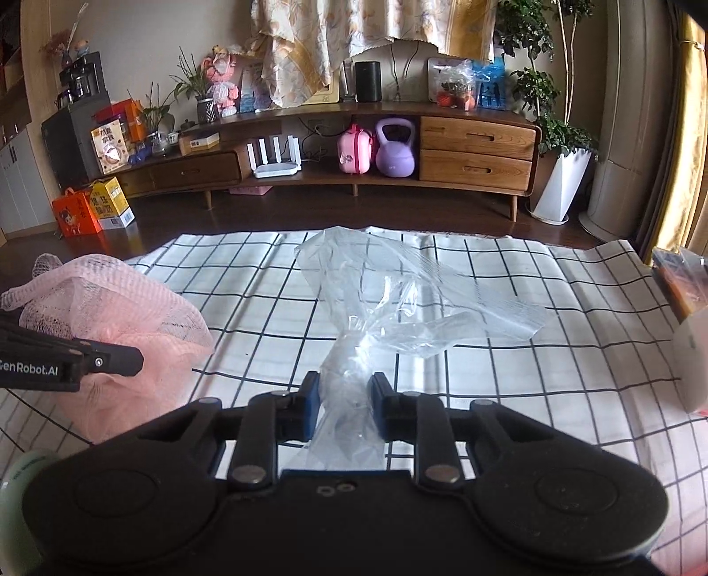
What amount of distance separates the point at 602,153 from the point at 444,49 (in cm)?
84.6

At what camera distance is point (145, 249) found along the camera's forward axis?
1379 millimetres

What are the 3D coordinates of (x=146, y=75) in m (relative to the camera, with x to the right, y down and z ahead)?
(-1.225, -1.369, 1.365)

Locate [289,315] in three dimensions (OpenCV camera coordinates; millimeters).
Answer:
(-51, 13, 283)

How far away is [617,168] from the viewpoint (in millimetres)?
995

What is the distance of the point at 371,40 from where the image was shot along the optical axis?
1.09 meters

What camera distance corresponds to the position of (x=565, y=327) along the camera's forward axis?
0.24 metres

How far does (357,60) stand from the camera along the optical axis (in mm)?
1224

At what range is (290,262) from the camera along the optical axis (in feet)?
1.12

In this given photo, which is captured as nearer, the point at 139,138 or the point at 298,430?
the point at 298,430

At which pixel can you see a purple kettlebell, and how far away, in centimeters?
(395,150), 125.3 centimeters

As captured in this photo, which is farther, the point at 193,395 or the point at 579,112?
the point at 579,112

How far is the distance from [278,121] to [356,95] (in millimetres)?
388

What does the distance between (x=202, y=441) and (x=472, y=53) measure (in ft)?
5.13

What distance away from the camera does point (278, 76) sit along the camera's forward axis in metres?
1.25

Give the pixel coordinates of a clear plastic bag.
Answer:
[398, 292]

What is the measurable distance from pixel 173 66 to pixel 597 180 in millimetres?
2313

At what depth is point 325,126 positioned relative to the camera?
1.45 metres

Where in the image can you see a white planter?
[559,186]

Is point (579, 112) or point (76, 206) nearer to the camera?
point (579, 112)
